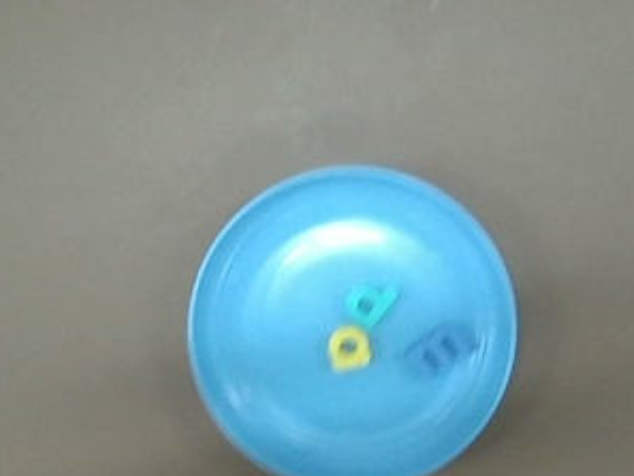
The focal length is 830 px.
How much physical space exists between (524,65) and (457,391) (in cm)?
20.3

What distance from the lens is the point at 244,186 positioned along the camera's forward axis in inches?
20.38

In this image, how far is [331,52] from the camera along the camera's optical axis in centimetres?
51.3

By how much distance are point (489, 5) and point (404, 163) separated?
0.349 feet

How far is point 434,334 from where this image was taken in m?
0.508

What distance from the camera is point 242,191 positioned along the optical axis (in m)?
0.518

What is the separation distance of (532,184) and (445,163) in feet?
0.181

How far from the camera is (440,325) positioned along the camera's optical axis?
0.509 meters

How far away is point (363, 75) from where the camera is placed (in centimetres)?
51.2

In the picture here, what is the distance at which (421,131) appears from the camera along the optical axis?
20.18 inches

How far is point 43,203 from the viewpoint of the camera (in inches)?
20.56

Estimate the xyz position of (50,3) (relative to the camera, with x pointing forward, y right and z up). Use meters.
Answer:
(0.517, -0.164, 0.144)

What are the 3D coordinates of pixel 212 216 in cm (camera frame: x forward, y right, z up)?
(51.9, -6.5, 1.3)

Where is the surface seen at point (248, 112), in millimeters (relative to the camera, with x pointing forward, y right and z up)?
(516, -42, 77)

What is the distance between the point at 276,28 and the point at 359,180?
0.107 meters

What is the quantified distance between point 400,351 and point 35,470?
251mm

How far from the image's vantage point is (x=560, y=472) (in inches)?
20.41

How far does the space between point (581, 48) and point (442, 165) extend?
0.354 feet
